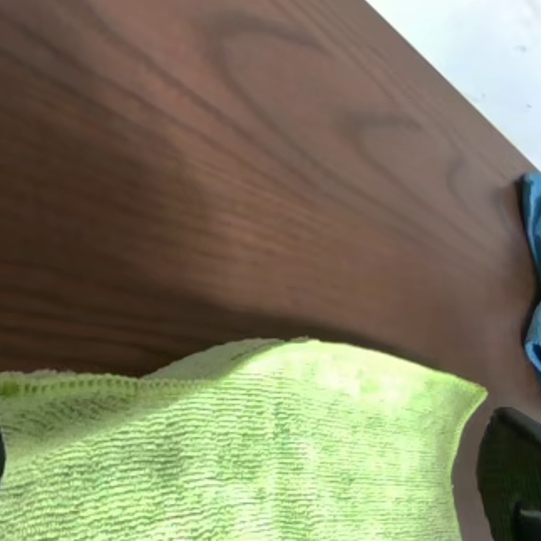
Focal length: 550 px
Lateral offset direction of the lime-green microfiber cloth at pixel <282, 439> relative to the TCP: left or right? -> right
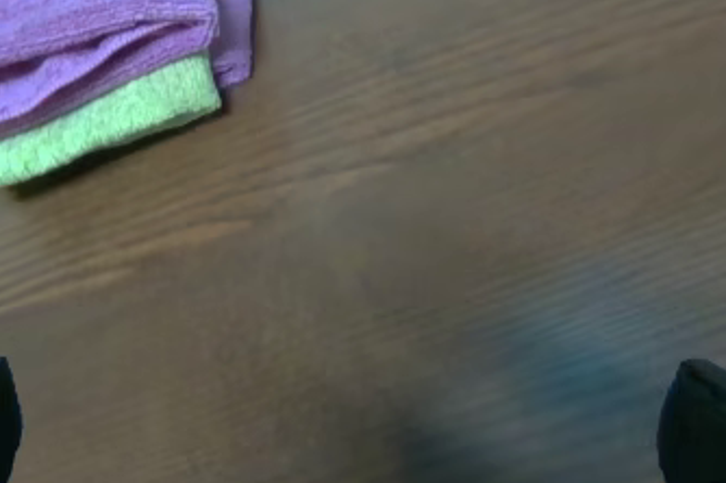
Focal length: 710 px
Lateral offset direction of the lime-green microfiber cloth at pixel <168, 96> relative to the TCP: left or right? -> left
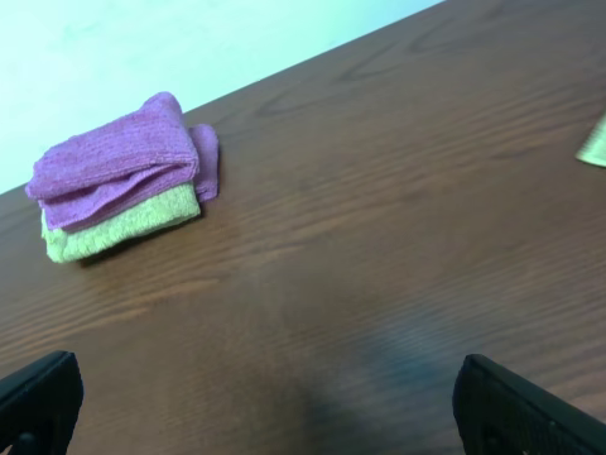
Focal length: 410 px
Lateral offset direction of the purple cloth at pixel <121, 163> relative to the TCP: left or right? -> left
